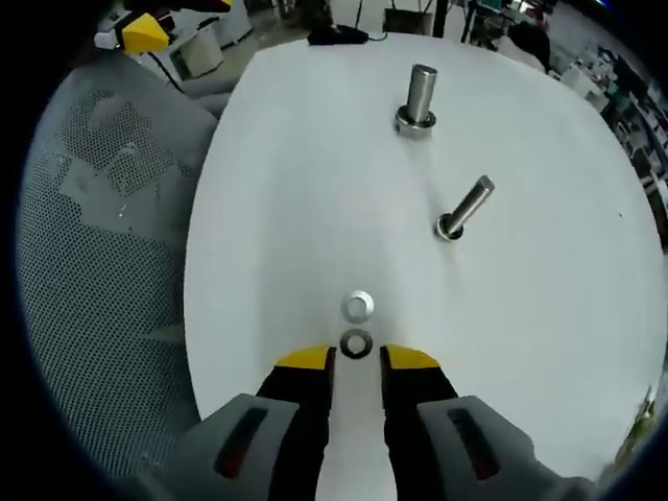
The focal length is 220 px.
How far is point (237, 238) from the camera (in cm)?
14.6
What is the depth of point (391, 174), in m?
0.158
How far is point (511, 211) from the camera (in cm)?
14.5
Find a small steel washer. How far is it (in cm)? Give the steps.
Location: (353, 333)
Opposite edges: (339, 343), (372, 343)
Span in the image = 372 − 339 = 33 px
Real span ≈ 1.9 cm
Depth = focal length × real span ÷ span in the image = 220 × 1.9 ÷ 33 = 12.7 cm
